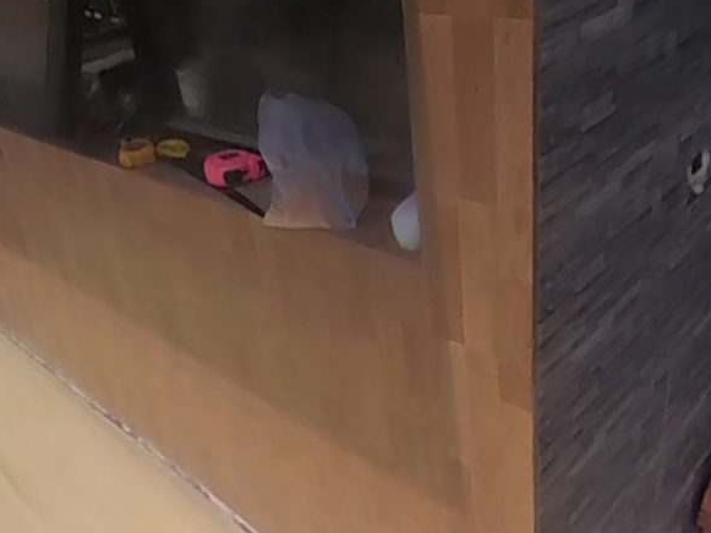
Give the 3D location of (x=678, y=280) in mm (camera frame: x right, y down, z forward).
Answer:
(477, 21, 1125)

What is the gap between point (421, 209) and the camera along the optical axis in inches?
34.24

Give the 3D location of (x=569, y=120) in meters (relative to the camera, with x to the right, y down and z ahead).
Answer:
(0.211, -0.144, 0.743)

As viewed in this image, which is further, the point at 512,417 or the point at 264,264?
the point at 264,264

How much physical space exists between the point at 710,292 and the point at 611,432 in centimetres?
31.8

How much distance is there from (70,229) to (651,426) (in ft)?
4.27

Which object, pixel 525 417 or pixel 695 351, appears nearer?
pixel 525 417

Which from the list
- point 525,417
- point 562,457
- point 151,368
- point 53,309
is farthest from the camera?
point 53,309

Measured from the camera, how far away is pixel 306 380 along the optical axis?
1.20 meters

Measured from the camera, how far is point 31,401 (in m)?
2.39

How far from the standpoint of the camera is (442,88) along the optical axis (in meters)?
0.74

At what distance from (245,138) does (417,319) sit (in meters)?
0.50

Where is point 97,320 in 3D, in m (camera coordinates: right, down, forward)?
(-0.623, 0.131, 1.738)

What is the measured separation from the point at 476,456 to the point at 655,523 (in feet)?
1.98

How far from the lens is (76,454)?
2.14 meters

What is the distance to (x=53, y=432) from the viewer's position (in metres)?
2.25

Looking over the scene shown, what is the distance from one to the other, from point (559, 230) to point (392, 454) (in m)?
0.49

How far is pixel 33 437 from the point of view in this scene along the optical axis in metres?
2.25

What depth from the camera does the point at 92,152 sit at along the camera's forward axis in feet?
4.47

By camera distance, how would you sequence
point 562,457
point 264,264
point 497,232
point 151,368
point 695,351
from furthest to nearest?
point 151,368 → point 695,351 → point 264,264 → point 562,457 → point 497,232

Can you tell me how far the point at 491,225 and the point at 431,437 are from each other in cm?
38.6

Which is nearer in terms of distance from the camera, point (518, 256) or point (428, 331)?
point (518, 256)

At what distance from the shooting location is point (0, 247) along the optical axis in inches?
83.22
